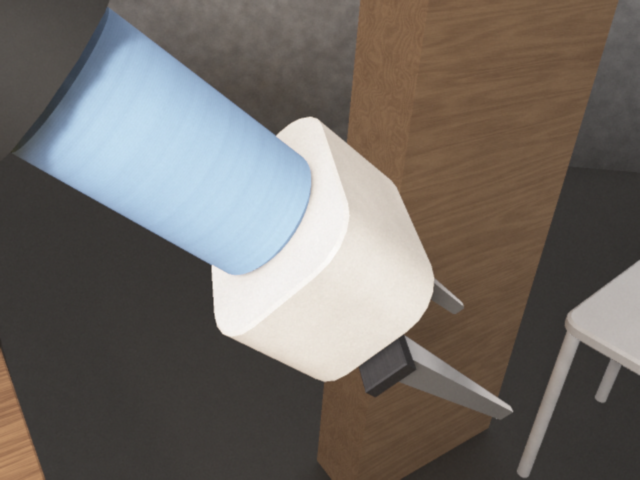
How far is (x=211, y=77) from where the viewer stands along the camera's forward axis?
2.884 m

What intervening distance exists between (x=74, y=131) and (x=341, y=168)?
0.267 feet

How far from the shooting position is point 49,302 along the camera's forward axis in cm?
187.2

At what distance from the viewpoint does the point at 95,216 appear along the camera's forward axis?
231.7cm

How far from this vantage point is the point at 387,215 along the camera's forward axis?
0.201 m

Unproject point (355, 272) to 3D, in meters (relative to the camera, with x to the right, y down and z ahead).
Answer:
(0.010, 0.009, 0.177)

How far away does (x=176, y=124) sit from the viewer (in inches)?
6.26

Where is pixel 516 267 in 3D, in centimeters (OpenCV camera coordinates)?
(39.9, 5.6, 124.9)

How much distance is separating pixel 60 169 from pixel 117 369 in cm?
161.2

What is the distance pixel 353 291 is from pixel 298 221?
0.088ft

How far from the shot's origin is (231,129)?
0.562 ft

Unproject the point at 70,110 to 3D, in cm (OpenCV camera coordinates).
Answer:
(-5.9, -3.1, 14.5)

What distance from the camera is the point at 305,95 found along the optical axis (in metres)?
2.901

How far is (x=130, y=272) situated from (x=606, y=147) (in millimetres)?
2261

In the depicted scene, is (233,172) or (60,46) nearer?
(60,46)

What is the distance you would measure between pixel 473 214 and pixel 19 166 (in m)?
2.210

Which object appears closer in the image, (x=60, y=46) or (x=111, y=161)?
(x=60, y=46)

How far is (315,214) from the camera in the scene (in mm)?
186

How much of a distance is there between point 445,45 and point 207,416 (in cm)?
108.9

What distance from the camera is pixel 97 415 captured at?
1.517 metres
